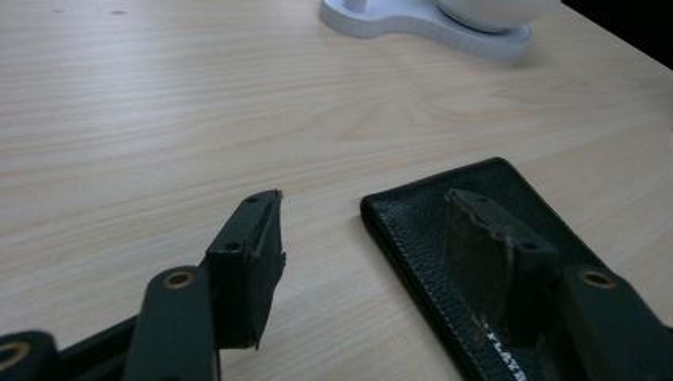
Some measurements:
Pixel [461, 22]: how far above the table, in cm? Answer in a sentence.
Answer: Relative to the table, the height of pixel [461, 22] is 1.6 cm.
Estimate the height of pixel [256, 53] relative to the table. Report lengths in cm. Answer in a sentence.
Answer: Measured up from the table, pixel [256, 53] is at 0.0 cm.
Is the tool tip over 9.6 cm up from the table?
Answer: No
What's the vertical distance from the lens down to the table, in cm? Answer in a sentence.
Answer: The lens's height over the table is 13.5 cm.
